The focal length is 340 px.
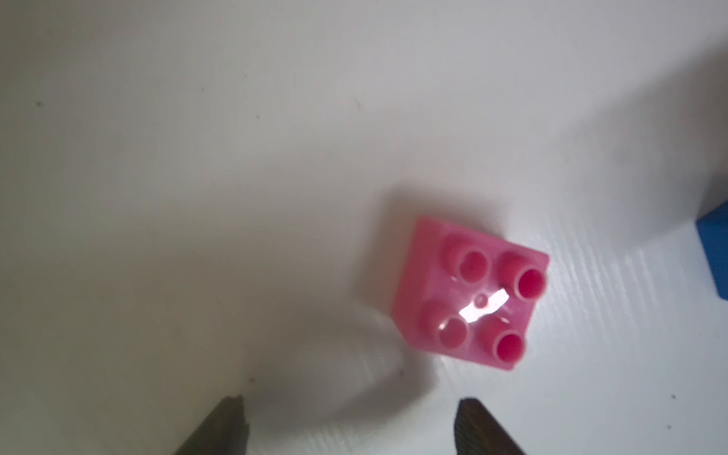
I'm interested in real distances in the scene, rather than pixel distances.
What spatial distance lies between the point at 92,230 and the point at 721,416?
0.214 meters

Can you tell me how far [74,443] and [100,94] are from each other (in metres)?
0.089

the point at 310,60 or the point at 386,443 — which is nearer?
the point at 310,60

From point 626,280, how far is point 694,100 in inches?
2.15

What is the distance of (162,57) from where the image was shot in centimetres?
8.1

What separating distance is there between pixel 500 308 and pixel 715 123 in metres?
0.090

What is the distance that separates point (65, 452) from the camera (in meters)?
0.090

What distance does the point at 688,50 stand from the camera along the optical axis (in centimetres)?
10.1

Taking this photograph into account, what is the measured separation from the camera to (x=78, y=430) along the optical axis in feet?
0.295

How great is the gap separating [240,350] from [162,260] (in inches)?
1.26

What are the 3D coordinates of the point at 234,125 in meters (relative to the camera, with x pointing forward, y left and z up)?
(0.085, 0.034, 0.025)

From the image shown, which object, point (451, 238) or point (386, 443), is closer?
point (451, 238)

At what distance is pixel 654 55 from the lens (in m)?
0.100

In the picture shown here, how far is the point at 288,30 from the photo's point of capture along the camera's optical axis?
0.275ft

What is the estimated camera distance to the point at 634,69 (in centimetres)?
9.9

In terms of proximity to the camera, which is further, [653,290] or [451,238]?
[653,290]

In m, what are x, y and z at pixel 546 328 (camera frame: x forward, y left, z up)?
(0.110, -0.058, -0.030)

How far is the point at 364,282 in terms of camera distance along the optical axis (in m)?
0.099

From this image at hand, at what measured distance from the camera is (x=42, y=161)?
8.0 centimetres

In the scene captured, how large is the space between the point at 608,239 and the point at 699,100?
0.047 meters

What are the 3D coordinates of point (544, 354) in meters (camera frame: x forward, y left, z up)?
(0.111, -0.058, -0.039)
